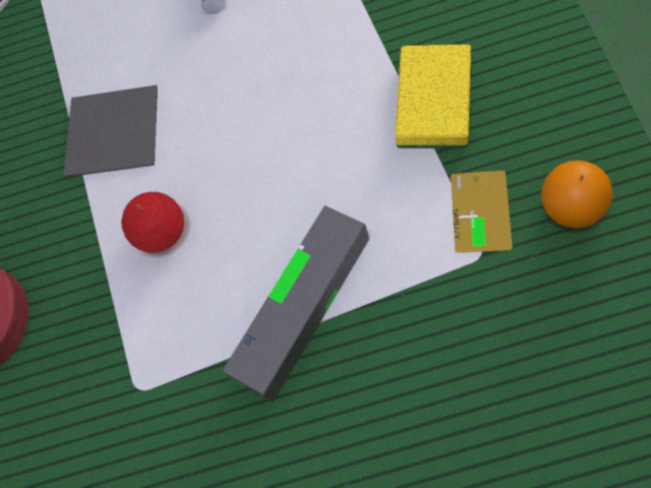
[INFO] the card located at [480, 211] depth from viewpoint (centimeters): 74.3
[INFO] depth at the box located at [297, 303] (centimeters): 69.7
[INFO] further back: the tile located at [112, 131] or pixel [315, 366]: tile located at [112, 131]
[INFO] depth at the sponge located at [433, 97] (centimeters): 77.6
